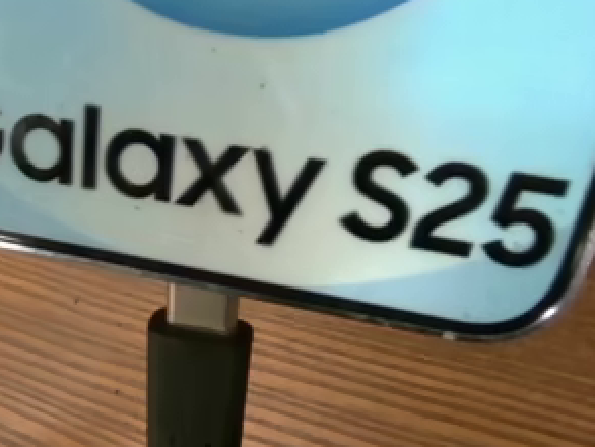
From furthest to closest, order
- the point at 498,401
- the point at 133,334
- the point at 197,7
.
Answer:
1. the point at 133,334
2. the point at 498,401
3. the point at 197,7

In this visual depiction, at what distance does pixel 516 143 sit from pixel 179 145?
3.1 cm

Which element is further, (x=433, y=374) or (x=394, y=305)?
(x=433, y=374)

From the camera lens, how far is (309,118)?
0.063m

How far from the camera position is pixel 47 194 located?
6.8cm

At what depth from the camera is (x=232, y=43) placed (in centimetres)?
6.2

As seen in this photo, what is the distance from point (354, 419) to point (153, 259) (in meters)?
0.239

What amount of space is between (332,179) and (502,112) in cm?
1.6

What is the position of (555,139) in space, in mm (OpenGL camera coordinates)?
(22, 7, -62)

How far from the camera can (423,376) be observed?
0.917 ft

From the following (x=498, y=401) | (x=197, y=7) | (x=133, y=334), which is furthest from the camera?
(x=133, y=334)

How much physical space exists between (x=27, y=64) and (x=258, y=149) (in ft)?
0.083

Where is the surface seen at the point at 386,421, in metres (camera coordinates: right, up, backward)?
(0.037, -0.085, -0.285)

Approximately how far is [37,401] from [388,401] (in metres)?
0.197

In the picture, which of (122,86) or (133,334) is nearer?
(122,86)

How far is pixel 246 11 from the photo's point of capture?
6.2 cm

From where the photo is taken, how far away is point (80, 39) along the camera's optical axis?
0.208ft

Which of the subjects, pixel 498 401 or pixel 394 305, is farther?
pixel 498 401

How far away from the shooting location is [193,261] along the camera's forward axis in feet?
0.225

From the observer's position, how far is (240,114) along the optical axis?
64mm

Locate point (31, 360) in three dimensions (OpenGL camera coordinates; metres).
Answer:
(-0.150, -0.077, -0.350)

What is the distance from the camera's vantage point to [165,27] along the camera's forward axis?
62 millimetres

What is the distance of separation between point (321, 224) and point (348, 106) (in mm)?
11
